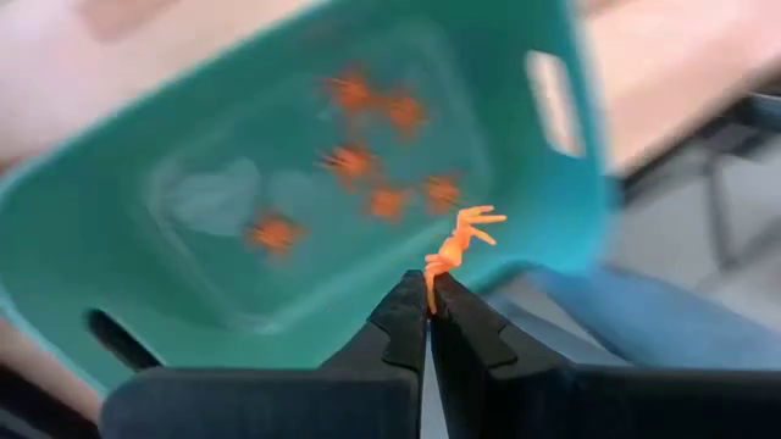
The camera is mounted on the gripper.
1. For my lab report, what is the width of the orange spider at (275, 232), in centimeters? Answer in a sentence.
The estimated width of the orange spider at (275, 232) is 2.1 cm.
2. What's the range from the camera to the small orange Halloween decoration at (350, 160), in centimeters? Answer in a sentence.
The camera is separated from the small orange Halloween decoration at (350, 160) by 20.8 cm.
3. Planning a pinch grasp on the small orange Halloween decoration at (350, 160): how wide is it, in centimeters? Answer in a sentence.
The true width of the small orange Halloween decoration at (350, 160) is 2.2 cm.
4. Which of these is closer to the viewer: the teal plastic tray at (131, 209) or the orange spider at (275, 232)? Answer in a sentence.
Between the orange spider at (275, 232) and the teal plastic tray at (131, 209), the nearer to the camera turns out to be the teal plastic tray.
